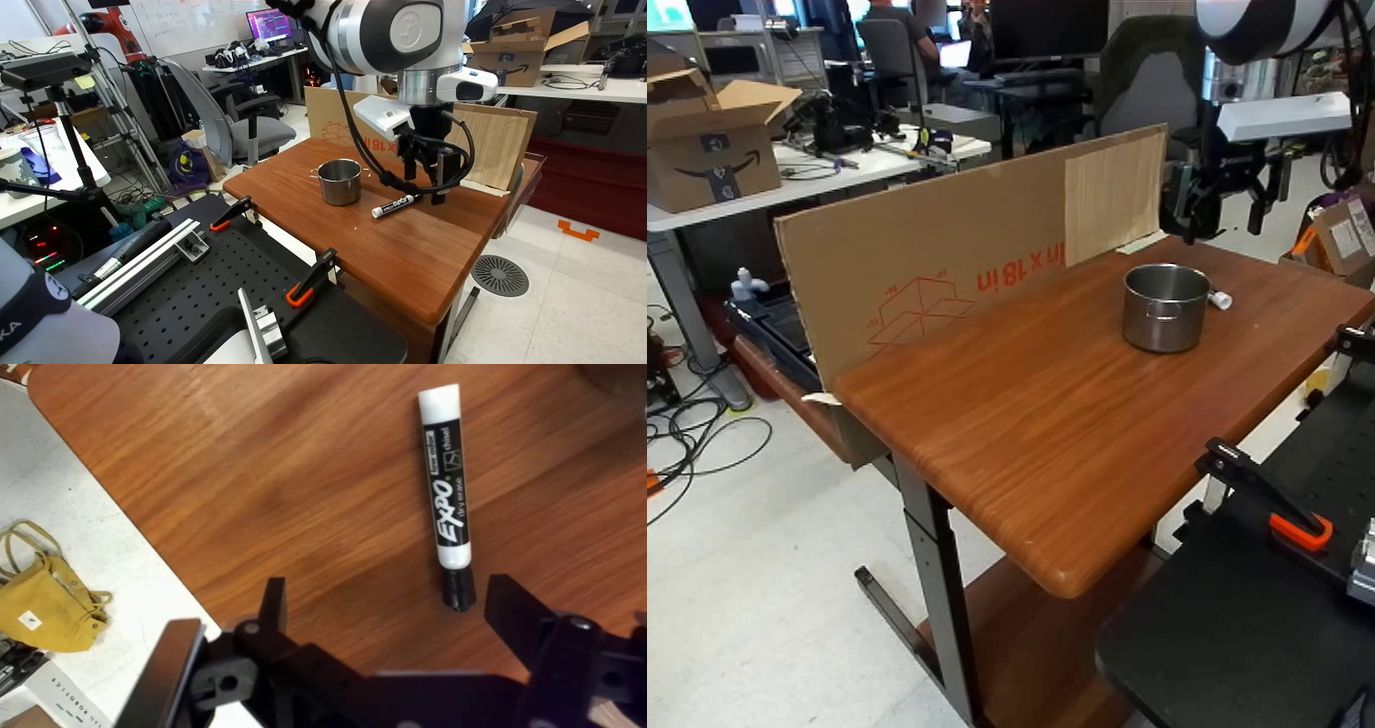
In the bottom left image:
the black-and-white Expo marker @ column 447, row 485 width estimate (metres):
0.017
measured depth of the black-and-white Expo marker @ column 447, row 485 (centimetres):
18.9
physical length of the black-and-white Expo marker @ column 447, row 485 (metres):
0.123
